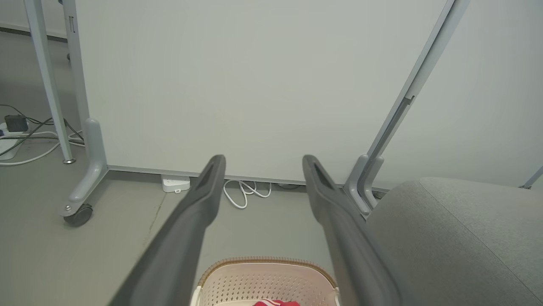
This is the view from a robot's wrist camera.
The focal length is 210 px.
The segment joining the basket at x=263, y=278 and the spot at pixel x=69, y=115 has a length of 107.5 centimetres.
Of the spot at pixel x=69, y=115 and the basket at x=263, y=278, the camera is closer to the basket at x=263, y=278.
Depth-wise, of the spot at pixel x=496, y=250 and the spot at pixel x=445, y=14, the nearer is the spot at pixel x=496, y=250.
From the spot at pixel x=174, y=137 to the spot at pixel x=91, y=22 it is 35.7 centimetres.
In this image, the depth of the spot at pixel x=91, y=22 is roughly 48.2 centimetres.
